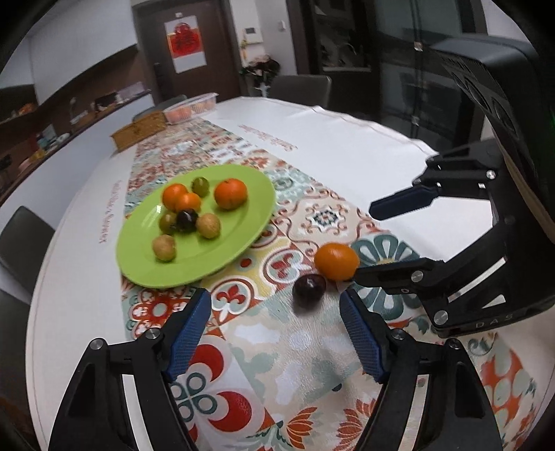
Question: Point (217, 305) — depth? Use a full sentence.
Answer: Point (217, 305) appears at a camera distance of 0.177 metres.

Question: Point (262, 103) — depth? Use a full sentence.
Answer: Point (262, 103) appears at a camera distance of 0.760 metres.

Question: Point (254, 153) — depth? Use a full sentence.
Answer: Point (254, 153) appears at a camera distance of 0.381 metres.

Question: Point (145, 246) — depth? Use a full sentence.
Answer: Point (145, 246) appears at a camera distance of 0.231 metres.

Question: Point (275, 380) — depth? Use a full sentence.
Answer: Point (275, 380) appears at a camera distance of 0.127 metres.

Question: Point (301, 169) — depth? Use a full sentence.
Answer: Point (301, 169) appears at a camera distance of 0.315 metres.

